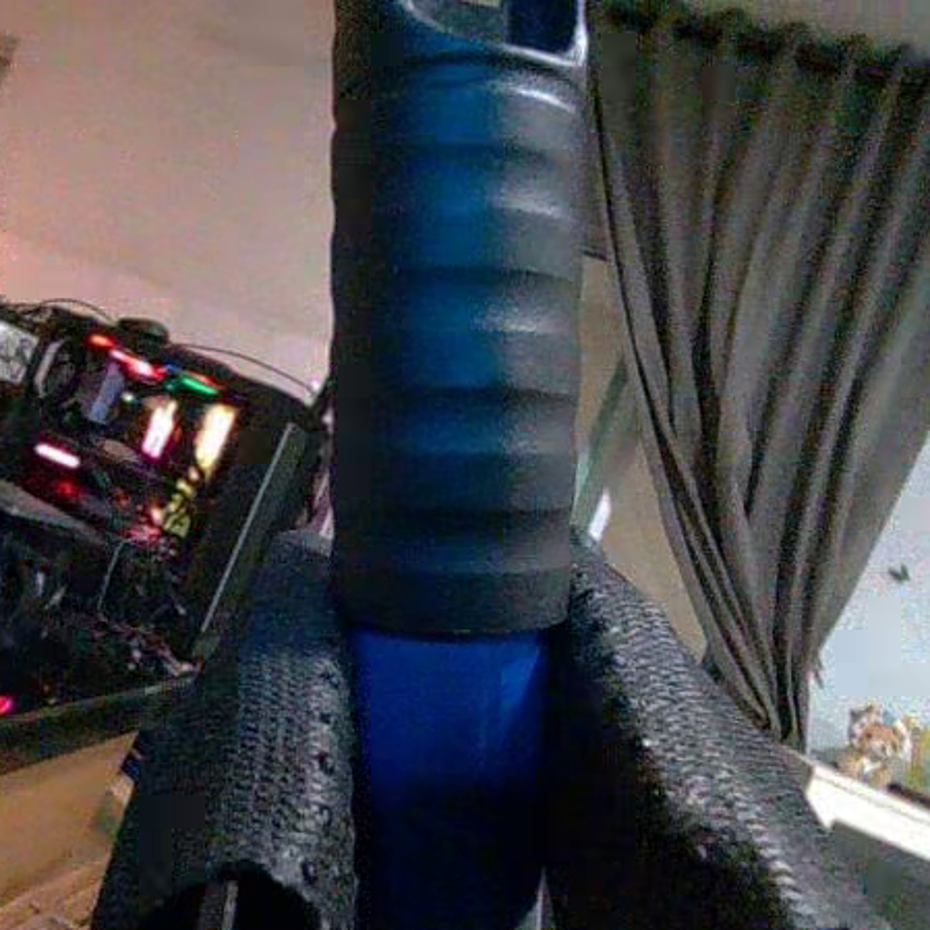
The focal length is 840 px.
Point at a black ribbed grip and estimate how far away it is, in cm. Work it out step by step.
Location: (460, 139)
Edges: (335, 315), (576, 317)
Size in the image = sqrt((576 - 335)^2 + (317 - 315)^2) = 241 px
Physical size: about 2.0 cm
Distance from the camera = focal length * physical size / size in the image = 840 * 2.0 / 241 = 7.0 cm
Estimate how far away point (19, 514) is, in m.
1.003
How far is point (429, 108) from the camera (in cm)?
6.5
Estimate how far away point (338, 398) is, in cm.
7.3
